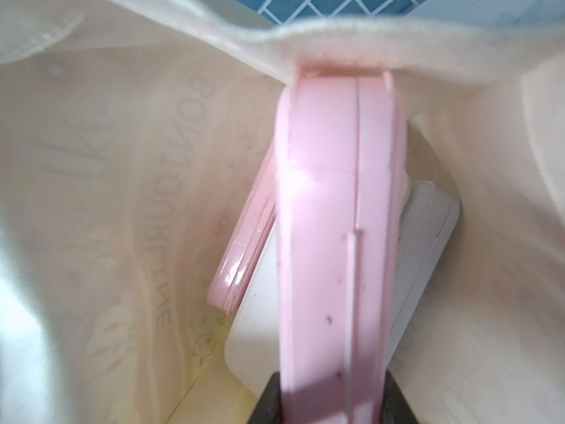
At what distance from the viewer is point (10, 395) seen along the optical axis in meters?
0.144

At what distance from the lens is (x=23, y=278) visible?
14.6cm

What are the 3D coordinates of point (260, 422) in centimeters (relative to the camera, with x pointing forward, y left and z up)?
(7.2, 0.5, -4.9)

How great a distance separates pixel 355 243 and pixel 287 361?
3.5 centimetres

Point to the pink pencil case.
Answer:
(336, 241)

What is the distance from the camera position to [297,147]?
2.55 inches

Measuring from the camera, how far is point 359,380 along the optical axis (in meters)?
0.072

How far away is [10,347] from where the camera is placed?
0.145m

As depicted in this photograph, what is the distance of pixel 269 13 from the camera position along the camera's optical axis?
1.581ft

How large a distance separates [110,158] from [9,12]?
75 mm

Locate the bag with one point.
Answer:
(90, 176)

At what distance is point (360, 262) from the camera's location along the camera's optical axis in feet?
0.220

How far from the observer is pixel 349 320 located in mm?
70

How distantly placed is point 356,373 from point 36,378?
15.6 cm

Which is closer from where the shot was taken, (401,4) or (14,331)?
(14,331)

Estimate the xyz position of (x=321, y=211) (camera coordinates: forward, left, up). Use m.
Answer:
(0.067, -0.010, 0.000)

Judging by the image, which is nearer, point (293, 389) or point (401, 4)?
point (293, 389)

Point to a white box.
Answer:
[423,241]

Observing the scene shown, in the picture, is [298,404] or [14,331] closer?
[298,404]

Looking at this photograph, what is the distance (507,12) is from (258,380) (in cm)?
41.9
